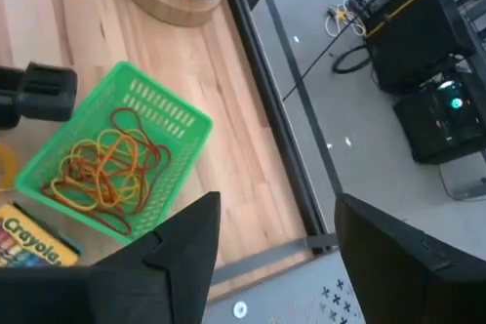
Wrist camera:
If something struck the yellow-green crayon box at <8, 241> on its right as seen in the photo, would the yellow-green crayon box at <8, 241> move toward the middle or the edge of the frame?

The edge.

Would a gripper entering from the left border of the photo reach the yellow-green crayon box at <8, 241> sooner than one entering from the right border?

Yes.

